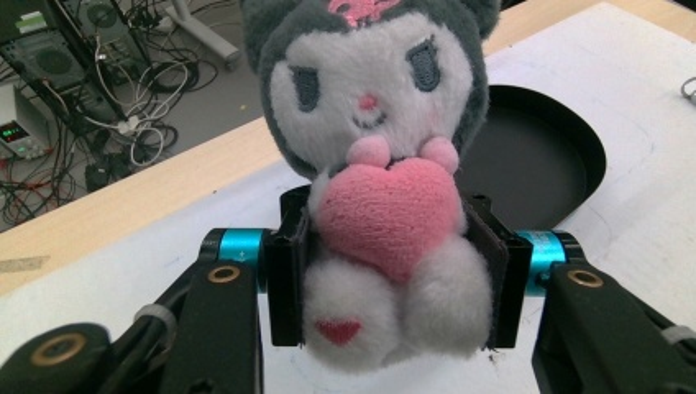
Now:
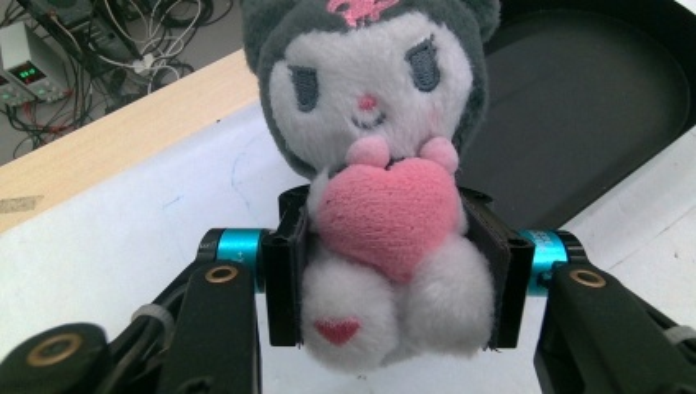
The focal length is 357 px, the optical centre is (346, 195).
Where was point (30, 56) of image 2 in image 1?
[16, 116]
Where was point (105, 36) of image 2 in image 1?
[94, 99]
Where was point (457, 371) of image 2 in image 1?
out of view
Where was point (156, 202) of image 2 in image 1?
[159, 262]
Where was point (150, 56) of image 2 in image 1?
[135, 118]
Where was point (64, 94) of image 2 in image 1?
[45, 152]
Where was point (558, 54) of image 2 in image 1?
[491, 142]
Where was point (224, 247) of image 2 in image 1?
on the gripper
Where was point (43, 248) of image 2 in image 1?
[52, 304]
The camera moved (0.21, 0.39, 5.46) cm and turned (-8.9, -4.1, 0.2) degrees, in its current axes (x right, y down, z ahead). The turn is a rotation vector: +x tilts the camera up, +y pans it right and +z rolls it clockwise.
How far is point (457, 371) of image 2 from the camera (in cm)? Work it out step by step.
Match in image 1: out of view, so can't triangulate
Depth by eye ~ 19.1 cm
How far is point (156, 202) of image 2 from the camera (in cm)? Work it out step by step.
Match in image 1: (159, 262)
Lens distortion: small
With the camera's turn undone = (159, 262) rotated by (8.9, 4.1, -0.2) degrees = (193, 205)
Shift in x = 193 - 156 = 37 px
Pixels from centre = 193 - 346 = -153 px
Depth = (focal length * move right - pixels from centre * move ahead) / shift = (357 * 0.21 - (-153) * 5.46) / 37 = (74.97 - (-835.38)) / 37 = 910.35 / 37 = 24.6 cm
